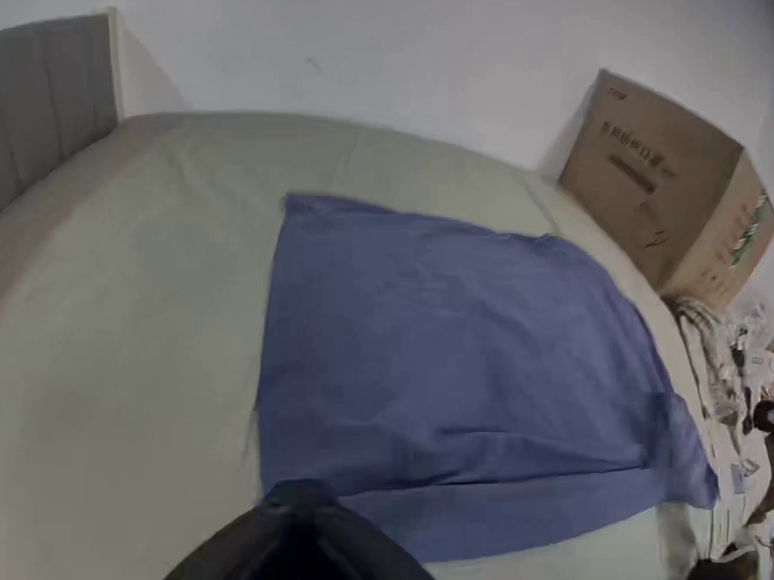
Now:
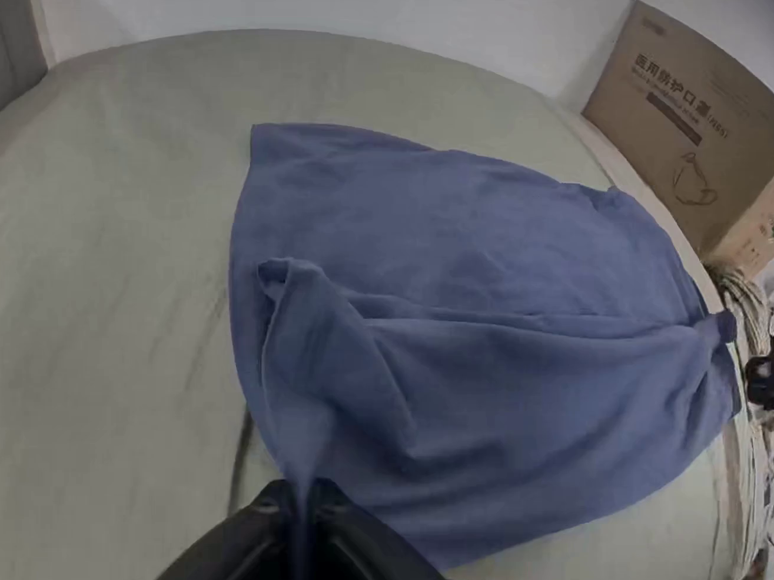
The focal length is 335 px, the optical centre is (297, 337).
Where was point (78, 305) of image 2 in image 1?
[194, 277]
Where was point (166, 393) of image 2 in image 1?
[246, 317]
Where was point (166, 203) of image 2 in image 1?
[243, 234]
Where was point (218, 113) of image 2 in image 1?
[270, 183]
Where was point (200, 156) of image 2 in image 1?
[261, 210]
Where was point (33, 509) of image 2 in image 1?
[157, 368]
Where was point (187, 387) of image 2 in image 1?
[257, 316]
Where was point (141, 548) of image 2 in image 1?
[225, 384]
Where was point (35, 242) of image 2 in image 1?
[157, 243]
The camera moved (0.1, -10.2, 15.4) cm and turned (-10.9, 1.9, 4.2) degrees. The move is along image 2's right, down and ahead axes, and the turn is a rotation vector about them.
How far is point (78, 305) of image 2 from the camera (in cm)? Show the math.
Same point in image 1: (194, 277)
Lens distortion: too large to triangulate
Estimated depth: about 17.3 cm
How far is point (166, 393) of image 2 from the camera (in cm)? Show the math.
Same point in image 1: (246, 317)
Lens distortion: too large to triangulate
Estimated depth: about 15.4 cm
